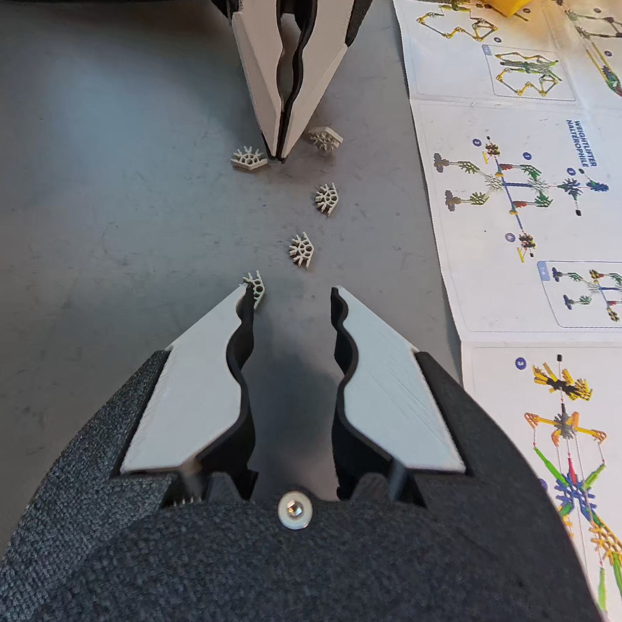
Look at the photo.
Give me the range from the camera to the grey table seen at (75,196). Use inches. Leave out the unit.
6.6
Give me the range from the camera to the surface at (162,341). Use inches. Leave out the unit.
5.9
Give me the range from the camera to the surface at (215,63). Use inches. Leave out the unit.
8.5
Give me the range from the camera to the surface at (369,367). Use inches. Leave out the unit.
3.5
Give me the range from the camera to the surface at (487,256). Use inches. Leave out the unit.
7.7
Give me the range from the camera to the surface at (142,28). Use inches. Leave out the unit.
8.6
